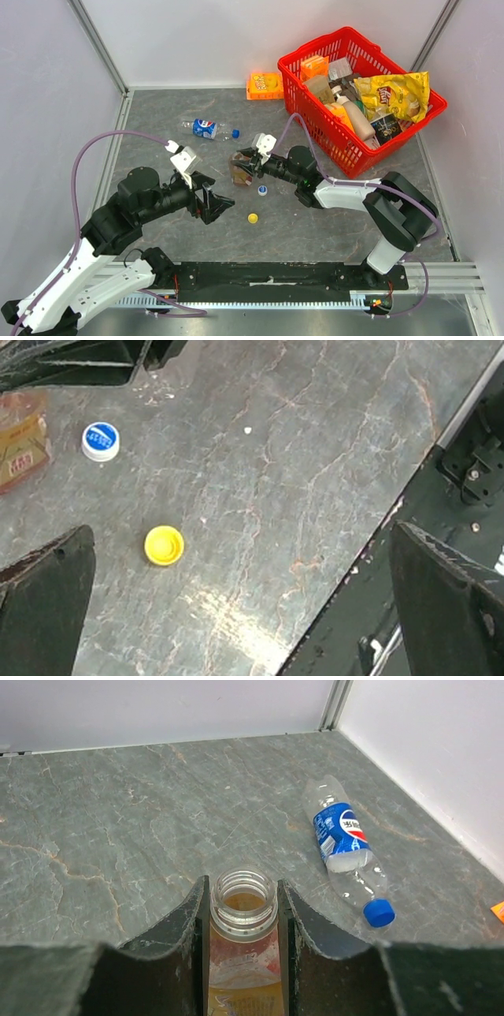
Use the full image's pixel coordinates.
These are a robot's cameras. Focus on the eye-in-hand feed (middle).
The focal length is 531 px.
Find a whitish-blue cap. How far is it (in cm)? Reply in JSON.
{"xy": [99, 440], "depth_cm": 43.3}
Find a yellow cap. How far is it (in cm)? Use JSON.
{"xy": [162, 544], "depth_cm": 42.4}
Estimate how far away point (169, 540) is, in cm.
42.6
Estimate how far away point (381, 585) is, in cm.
46.9
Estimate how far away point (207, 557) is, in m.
0.437
